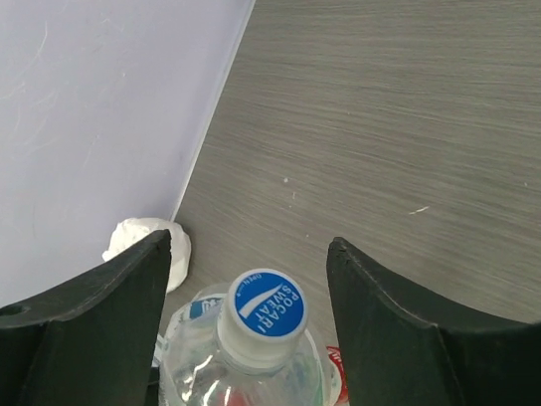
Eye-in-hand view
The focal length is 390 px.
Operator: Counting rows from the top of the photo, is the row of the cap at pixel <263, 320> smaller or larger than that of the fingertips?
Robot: Larger.
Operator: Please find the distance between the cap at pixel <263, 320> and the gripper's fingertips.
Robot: About 3.2 cm.
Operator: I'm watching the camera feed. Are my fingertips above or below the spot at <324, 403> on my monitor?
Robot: Above.
